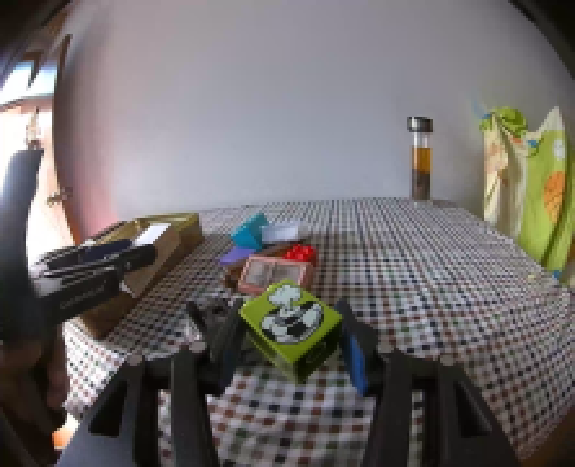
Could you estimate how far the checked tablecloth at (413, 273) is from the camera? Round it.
23 cm
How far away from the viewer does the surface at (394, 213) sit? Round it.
42 cm
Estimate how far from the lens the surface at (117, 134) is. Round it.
54 cm
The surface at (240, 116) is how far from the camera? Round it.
49 cm
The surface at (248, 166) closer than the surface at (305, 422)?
no
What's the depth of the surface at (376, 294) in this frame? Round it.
21 cm
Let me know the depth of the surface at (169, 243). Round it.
19 cm
